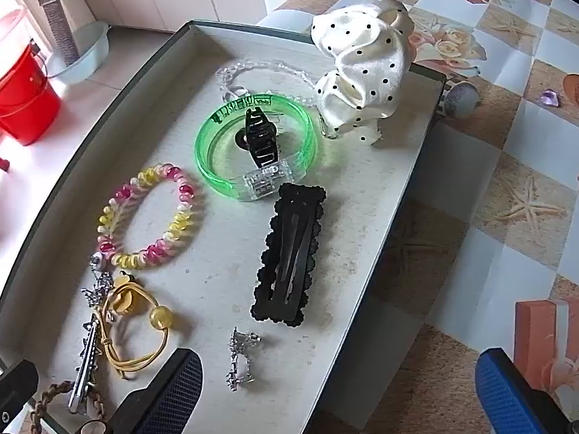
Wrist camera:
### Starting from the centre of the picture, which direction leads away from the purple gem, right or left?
Left.

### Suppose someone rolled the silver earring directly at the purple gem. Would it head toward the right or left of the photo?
Right.

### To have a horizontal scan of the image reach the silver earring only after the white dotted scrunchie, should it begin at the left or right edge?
Right.

